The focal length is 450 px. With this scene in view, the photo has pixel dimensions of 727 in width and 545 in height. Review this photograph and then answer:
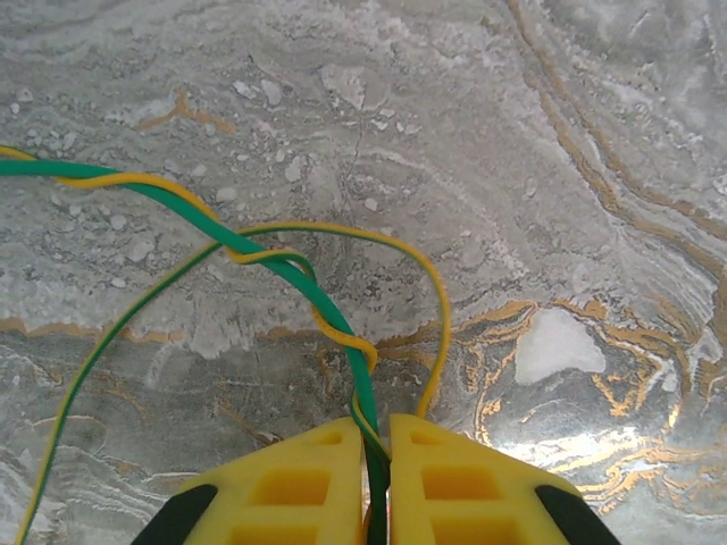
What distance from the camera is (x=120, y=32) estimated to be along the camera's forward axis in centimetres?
9.2

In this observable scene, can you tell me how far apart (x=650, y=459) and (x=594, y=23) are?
10.1 cm

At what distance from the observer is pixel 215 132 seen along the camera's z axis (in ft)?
0.31

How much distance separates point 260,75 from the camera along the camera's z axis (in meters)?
0.09

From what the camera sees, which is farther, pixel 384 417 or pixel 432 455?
pixel 384 417

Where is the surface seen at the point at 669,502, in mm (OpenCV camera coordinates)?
(74, 56, 108)

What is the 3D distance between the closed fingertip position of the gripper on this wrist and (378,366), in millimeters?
17

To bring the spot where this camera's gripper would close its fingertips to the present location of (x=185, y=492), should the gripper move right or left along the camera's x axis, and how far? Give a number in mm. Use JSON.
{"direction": "left", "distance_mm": 27}

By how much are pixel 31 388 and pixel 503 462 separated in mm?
103

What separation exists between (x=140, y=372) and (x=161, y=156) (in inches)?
1.93

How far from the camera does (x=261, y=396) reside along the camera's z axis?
10.2 cm

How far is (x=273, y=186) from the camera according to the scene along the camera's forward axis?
97 millimetres

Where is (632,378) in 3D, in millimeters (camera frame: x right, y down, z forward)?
(62, 25, 104)

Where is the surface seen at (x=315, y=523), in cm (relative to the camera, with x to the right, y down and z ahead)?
(-0.7, 3.2, 5.6)

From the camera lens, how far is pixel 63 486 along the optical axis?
10.4 centimetres

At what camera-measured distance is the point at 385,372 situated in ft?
0.34

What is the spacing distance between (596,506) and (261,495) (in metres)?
0.09

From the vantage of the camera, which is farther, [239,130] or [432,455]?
[239,130]

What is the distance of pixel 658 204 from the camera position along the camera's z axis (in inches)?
3.92

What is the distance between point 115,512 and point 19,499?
22 mm

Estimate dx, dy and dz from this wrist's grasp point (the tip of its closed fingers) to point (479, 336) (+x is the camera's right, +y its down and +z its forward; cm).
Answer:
(2.4, -2.0, 0.9)

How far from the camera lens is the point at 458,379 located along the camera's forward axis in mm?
103

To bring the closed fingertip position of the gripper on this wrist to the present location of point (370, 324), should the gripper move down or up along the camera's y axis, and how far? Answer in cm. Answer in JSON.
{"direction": "up", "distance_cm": 2.3}

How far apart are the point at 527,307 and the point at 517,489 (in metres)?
0.05
